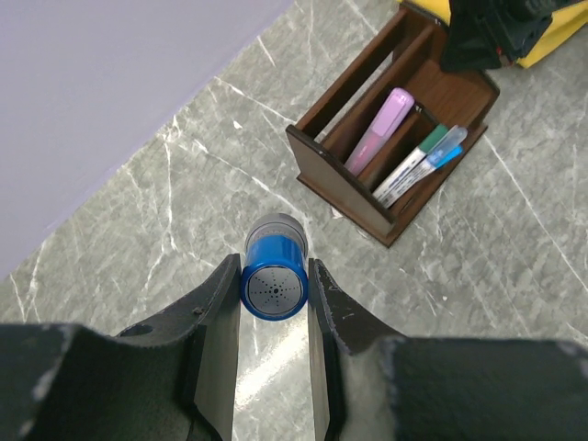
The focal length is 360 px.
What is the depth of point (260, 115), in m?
0.516
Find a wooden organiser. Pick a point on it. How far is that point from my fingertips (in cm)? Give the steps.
Where the fingertips would meet: pixel (278, 265), depth: about 14.9 cm
Wooden organiser: pixel (460, 98), depth: about 37.8 cm
Forward = object depth - fingertip depth = 37.8 - 14.9 = 22.9 cm
Right of the fingertips: about 18.4 cm
Down from the fingertips: about -14.9 cm
Distance = sqrt(forward^2 + right^2 + down^2) = sqrt(22.9^2 + 18.4^2 + (-14.9)^2) = 32.9 cm
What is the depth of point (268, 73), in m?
0.532
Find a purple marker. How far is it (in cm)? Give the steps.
Location: (399, 103)
Edges: (370, 126), (388, 138)
Apparent span = sqrt((388 - 370)^2 + (138 - 126)^2) = 22 px
Physical span: about 2.2 cm
Distance = focal length * physical span / apparent span = 360 * 2.2 / 22 = 36.0 cm
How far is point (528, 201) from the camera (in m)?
0.424
